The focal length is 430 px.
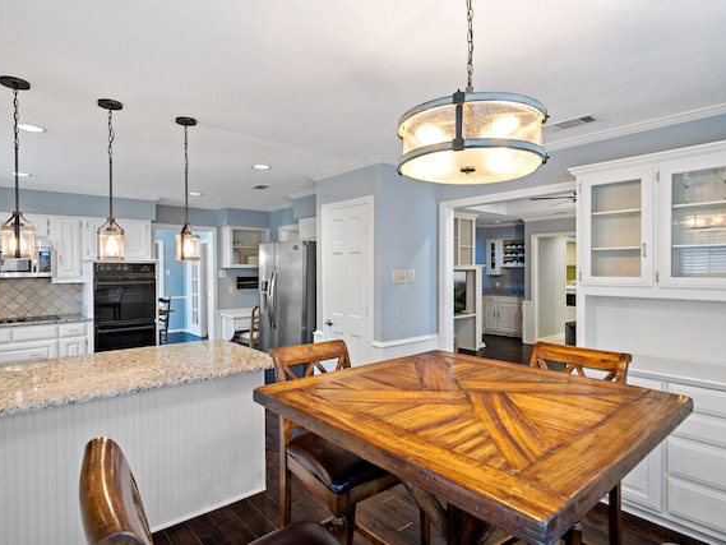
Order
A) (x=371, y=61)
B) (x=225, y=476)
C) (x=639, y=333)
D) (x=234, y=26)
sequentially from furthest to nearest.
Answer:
(x=639, y=333), (x=225, y=476), (x=371, y=61), (x=234, y=26)

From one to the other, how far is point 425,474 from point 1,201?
567 centimetres

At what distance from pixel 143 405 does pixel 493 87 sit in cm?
257

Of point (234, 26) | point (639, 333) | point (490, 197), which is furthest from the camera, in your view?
point (490, 197)

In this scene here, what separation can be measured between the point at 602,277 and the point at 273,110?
243 cm

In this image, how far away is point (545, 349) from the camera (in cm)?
233

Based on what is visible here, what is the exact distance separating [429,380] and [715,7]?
6.02 ft

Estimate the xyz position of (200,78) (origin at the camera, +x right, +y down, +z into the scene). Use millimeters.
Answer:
(-848, -1013, 2212)

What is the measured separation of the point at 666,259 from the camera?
263cm

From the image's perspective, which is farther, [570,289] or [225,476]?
[570,289]

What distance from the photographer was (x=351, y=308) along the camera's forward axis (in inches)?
162

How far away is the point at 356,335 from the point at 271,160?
1813mm

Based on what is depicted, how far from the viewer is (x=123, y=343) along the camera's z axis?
4963 millimetres

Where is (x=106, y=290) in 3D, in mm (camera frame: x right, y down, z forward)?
(-2948, 206, 4836)

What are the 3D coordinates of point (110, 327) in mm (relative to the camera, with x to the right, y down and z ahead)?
(-2929, 636, 4879)

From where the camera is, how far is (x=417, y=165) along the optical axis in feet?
5.15

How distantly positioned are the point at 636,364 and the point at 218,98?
306cm

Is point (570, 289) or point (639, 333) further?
point (570, 289)

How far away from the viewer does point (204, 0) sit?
1568mm

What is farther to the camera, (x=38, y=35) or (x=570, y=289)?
(x=570, y=289)

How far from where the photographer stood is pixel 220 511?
97.7 inches

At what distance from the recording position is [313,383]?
6.06 ft

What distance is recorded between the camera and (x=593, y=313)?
10.7ft
